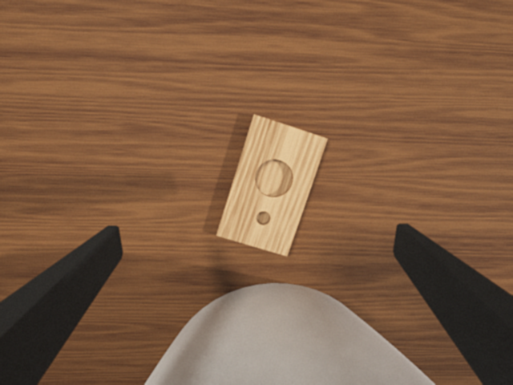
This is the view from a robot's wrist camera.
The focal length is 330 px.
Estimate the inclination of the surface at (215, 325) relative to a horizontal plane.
approximately 81 degrees
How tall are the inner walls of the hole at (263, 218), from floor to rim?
approximately 0.6 cm
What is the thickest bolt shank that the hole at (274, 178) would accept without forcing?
approximately 2.3 cm
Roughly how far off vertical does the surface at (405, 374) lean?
approximately 6 degrees
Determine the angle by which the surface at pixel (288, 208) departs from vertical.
approximately 90 degrees
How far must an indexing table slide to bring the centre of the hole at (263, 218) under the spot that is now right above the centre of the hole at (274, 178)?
approximately 2.6 cm
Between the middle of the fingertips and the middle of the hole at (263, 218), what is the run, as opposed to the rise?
approximately 1.3 cm
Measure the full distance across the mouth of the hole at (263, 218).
approximately 0.9 cm
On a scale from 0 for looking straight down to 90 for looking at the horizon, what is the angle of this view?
approximately 9 degrees
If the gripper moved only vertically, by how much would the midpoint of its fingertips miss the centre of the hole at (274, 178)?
approximately 2.0 cm
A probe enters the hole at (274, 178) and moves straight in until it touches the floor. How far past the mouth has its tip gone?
approximately 0.5 cm
